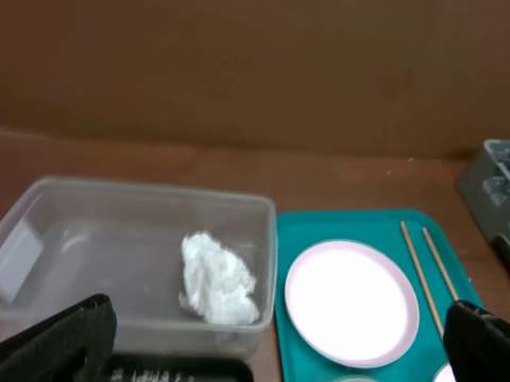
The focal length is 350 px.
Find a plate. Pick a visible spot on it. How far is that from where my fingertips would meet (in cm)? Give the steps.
Where the fingertips would meet: at (278, 314), depth ≈ 9.5 cm
Plate: at (350, 293), depth ≈ 49.6 cm
Forward = object depth − fingertip depth = 49.6 − 9.5 = 40.1 cm
Right of the fingertips ≈ 9.9 cm
Down from the fingertips ≈ 11.2 cm
Distance = √(forward² + right² + down²) = √(40.1² + 9.9² + 11.2²) = 42.8 cm
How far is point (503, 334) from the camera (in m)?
0.072
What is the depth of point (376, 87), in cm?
62.4
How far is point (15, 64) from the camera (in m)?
0.559
